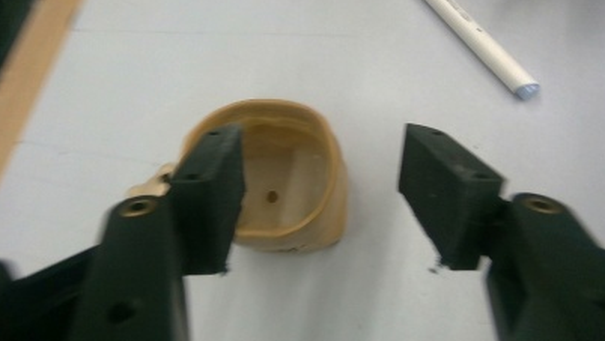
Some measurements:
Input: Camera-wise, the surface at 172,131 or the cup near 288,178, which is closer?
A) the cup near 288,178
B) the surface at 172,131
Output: A
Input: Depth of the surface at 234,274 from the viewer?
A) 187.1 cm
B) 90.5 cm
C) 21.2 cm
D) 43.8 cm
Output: C
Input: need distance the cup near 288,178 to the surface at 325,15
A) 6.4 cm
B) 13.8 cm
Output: B
